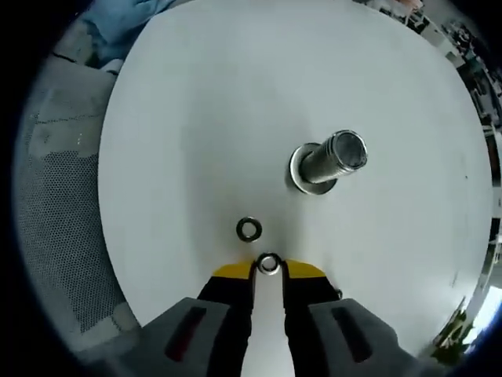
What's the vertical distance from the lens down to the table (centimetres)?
12.4 cm
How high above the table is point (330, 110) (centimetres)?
0.0 cm
